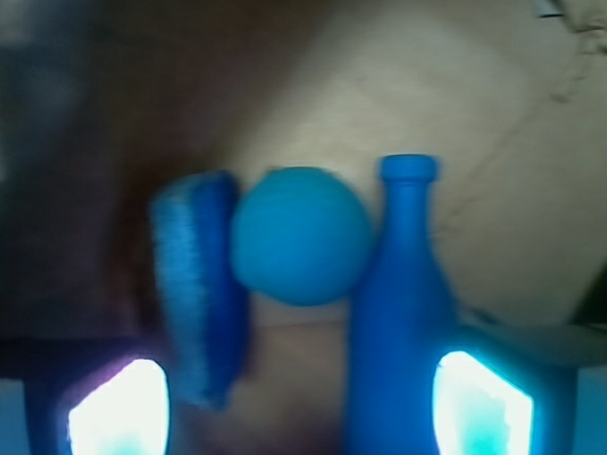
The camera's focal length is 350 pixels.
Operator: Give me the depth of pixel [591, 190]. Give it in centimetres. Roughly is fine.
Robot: Close to 12 centimetres.
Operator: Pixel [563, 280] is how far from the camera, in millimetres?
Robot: The camera is 118 millimetres from pixel [563, 280].
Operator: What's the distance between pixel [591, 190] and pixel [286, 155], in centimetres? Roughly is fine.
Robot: It's about 11 centimetres.
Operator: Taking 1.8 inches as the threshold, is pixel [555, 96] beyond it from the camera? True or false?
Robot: true
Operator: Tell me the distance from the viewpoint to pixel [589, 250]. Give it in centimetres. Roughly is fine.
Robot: Maybe 12 centimetres.
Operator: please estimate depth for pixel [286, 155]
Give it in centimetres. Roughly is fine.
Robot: It's about 12 centimetres away.
